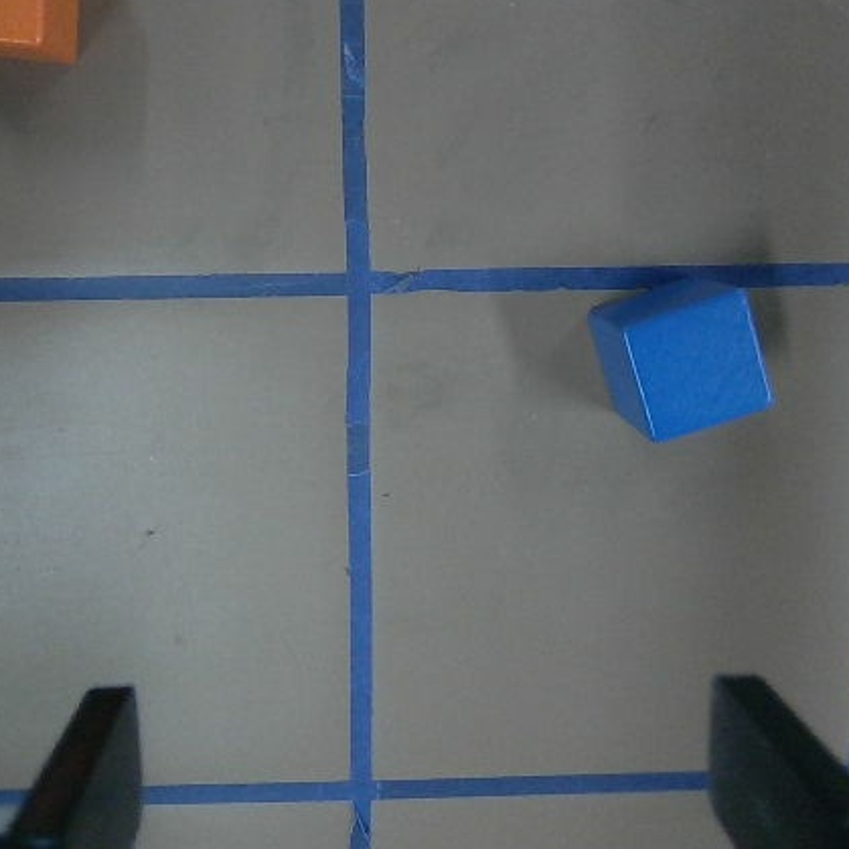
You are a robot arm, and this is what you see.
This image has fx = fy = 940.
1. For the blue block at 679,353 to come early in a sideways sweep across the picture, which side should the sweep start on, right or left?
right
2. Which thirds line would the blue block at 679,353 have to cross the centre of the frame to reach: right or left?
left
